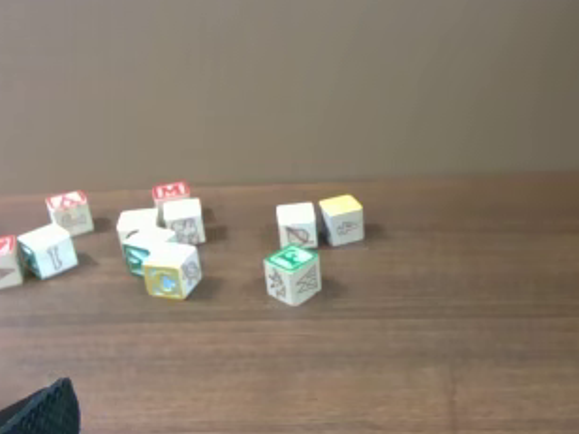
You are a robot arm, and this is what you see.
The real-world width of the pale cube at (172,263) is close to 4.0 cm.
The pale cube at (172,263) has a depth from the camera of 44.2 cm.
